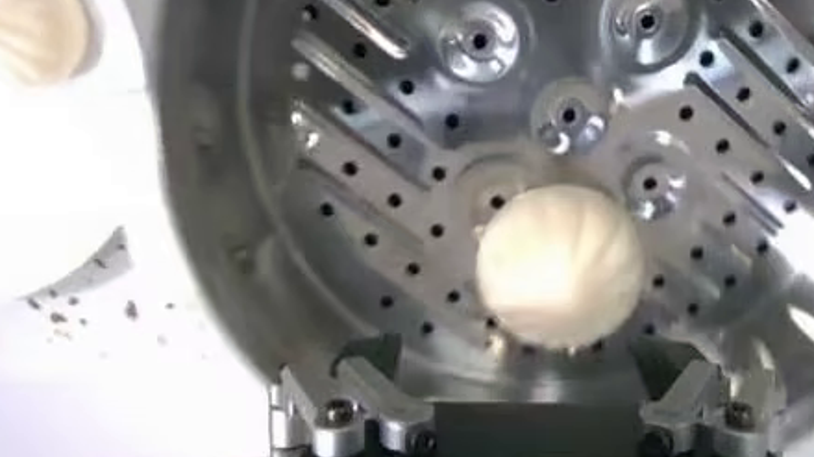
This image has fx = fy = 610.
The width across the tray baozi works out to 74 mm.
